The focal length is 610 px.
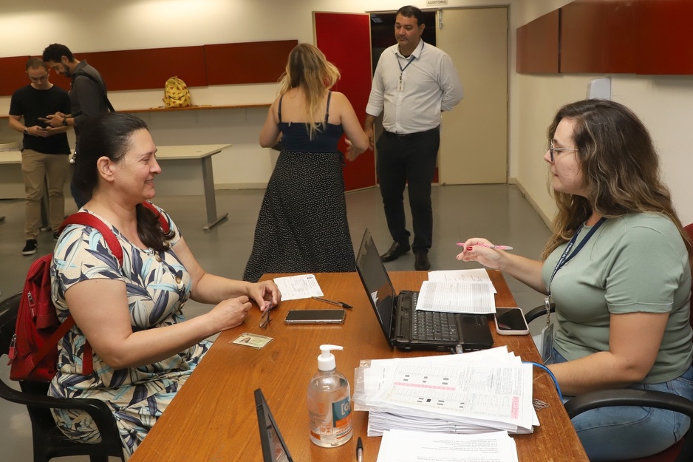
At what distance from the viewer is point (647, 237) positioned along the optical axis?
1432 mm

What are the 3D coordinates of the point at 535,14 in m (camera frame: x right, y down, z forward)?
(1.87, -2.14, 6.04)

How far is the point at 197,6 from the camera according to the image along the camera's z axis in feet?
24.8

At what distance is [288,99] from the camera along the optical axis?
134 inches

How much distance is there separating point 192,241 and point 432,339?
4353 mm

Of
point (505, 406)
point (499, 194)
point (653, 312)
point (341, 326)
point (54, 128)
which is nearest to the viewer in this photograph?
point (505, 406)

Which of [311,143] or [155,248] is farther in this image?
[311,143]

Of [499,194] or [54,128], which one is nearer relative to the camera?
[54,128]

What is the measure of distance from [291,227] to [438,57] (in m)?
1.90

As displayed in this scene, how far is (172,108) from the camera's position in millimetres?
7613

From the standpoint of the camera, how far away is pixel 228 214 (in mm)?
6612

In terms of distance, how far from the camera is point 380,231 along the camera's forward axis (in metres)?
5.61

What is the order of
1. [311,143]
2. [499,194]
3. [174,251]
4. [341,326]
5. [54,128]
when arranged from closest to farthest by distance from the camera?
[341,326] → [174,251] → [311,143] → [54,128] → [499,194]

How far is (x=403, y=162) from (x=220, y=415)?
345 cm

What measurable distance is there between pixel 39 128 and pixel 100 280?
4438 mm

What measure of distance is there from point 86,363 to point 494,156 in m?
6.61

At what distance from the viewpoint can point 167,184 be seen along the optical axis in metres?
6.00

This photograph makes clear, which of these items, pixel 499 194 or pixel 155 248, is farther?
pixel 499 194

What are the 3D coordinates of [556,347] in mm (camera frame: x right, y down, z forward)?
(592, 329, 1715)

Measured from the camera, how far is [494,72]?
733 centimetres

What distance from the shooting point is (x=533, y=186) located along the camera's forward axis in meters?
6.23

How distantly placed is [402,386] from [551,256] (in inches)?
31.1

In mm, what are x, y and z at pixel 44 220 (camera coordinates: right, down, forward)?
(-3053, -104, 6195)
